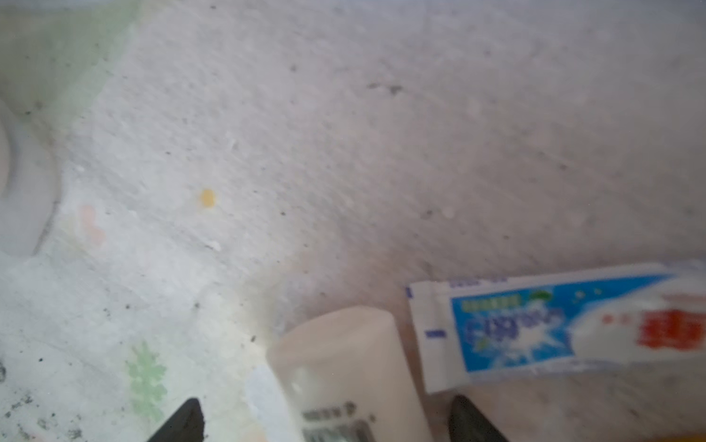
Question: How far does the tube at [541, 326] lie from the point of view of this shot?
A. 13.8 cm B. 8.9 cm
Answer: B

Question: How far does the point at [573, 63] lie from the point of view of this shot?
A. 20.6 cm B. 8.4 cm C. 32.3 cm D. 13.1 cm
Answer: B

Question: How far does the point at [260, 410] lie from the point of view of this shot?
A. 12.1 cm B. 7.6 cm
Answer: A

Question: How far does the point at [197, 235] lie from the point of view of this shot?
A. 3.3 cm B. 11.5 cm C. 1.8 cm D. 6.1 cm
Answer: B

